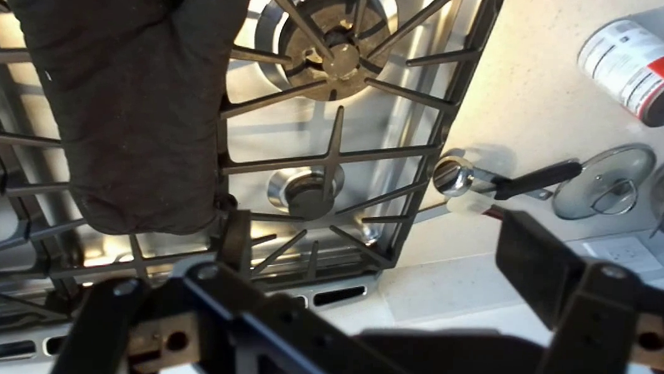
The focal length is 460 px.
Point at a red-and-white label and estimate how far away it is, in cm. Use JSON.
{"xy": [629, 60], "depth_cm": 49.4}
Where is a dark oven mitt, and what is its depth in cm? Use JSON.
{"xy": [131, 56], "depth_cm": 35.6}
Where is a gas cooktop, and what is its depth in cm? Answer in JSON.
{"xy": [353, 63], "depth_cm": 47.1}
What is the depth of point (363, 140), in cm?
60.0
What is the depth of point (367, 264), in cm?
73.3
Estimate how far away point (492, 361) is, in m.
0.088
